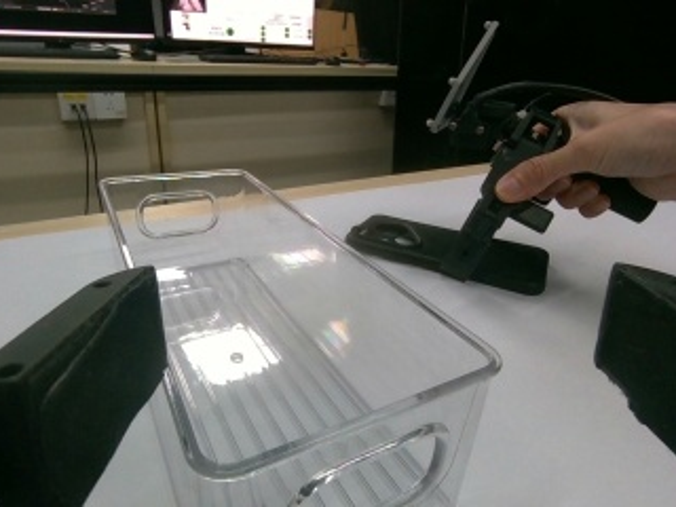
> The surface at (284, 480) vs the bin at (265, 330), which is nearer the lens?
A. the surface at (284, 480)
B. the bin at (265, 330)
A.
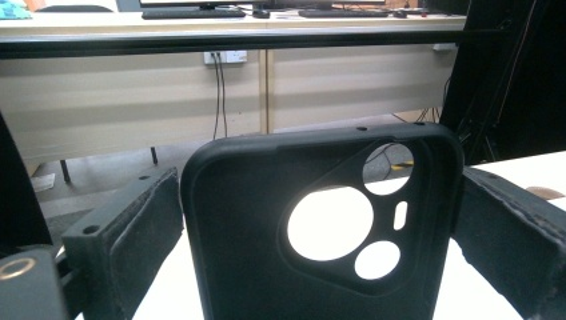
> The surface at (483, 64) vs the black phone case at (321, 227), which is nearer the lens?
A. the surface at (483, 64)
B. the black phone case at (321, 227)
B.
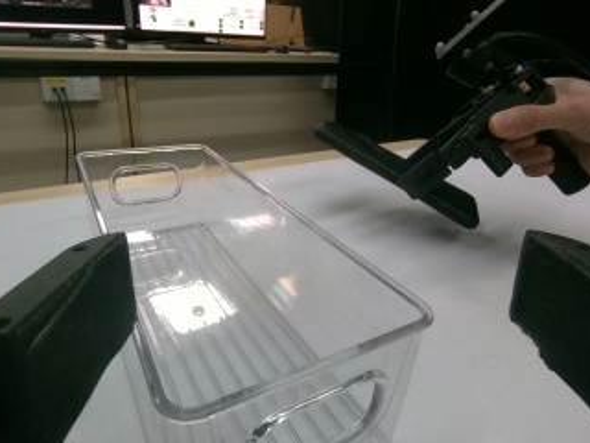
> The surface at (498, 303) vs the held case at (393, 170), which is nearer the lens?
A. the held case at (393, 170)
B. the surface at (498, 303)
B.
